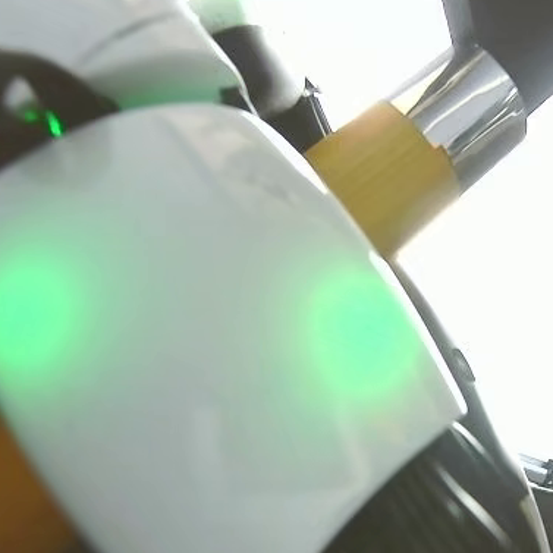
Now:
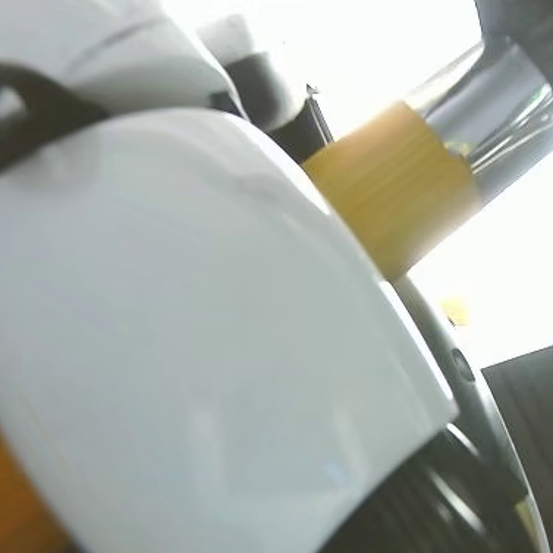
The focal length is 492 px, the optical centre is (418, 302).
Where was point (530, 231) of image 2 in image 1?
out of view
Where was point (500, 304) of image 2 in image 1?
out of view
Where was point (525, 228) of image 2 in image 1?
out of view
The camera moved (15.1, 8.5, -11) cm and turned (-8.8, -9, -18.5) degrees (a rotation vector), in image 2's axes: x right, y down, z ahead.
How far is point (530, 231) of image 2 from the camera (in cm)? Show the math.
In image 1: out of view, so can't triangulate
Estimated depth ≈ 58.9 cm
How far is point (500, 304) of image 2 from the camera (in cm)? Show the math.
In image 1: out of view, so can't triangulate
Estimated depth ≈ 67.4 cm
